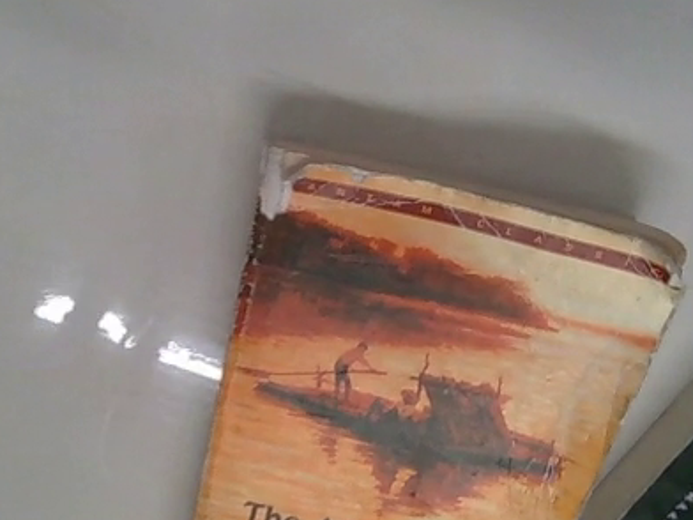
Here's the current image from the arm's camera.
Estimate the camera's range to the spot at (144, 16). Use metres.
It's about 0.178m away.
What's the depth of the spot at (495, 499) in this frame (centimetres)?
I'd estimate 19.8cm.
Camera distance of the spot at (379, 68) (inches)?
7.3in or so.
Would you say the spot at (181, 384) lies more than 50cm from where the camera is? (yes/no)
No.
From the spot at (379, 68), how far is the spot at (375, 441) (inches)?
Estimated: 4.0in.
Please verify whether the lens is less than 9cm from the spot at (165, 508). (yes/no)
No.
